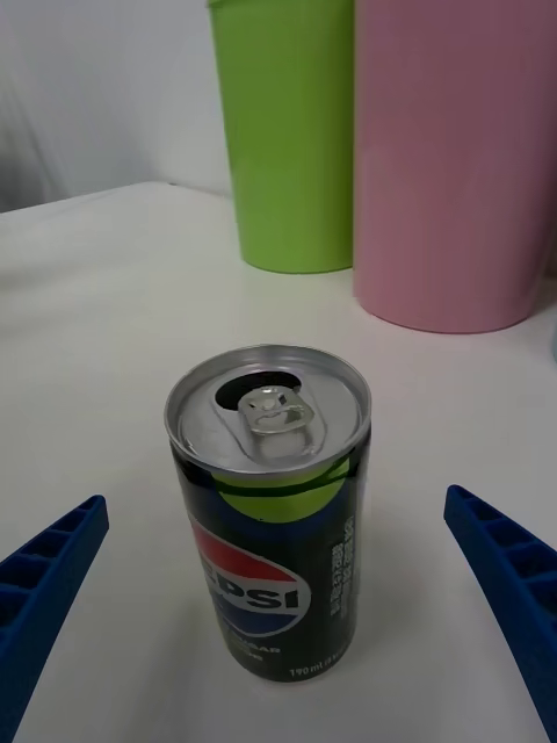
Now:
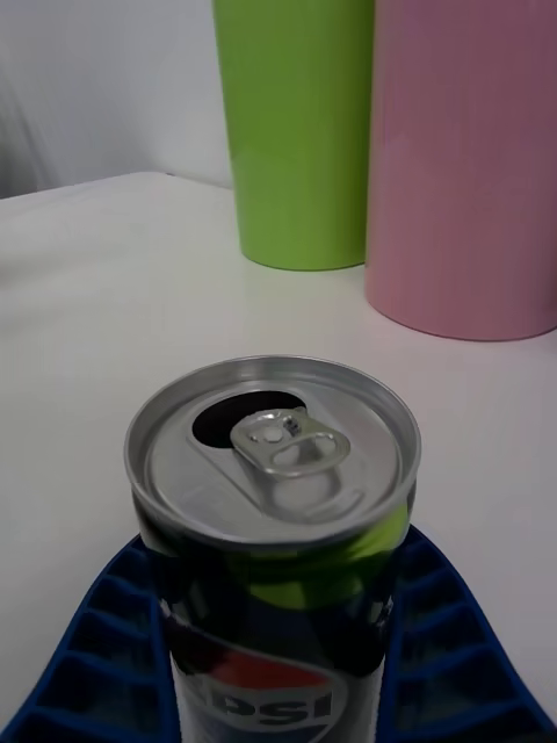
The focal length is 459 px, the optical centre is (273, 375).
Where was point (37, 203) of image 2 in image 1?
[48, 213]
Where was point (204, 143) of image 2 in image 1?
[205, 155]
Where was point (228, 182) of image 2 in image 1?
[227, 192]
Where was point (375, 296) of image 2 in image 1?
[361, 295]
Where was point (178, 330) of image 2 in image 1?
[184, 328]
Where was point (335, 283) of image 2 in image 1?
[326, 285]
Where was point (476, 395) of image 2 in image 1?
[446, 379]
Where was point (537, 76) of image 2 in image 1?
[489, 105]
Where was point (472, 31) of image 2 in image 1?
[433, 69]
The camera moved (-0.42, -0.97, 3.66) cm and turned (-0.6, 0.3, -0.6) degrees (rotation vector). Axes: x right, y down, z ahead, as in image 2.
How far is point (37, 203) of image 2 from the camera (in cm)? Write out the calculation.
In image 1: (48, 213)
Lens distortion: small
Without the rotation = (48, 213) rotated by (0.6, -0.3, 0.6) degrees = (46, 205)
Shift in x = 46 - 37 = 9 px, too small to triangulate
Depth by eye ≈ 67.7 cm
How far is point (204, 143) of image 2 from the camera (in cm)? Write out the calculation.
In image 1: (205, 155)
Lens distortion: small
Without the rotation = (205, 155) rotated by (0.6, -0.3, 0.6) degrees = (205, 148)
Shift in y = 148 - 143 = 5 px, too small to triangulate
Depth by eye ≈ 67.2 cm
